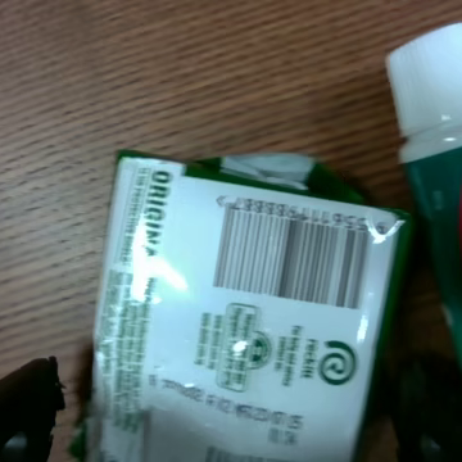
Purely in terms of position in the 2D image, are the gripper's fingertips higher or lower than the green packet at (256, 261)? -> lower
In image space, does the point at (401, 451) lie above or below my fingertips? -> below
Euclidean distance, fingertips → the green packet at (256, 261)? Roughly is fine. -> 4 centimeters
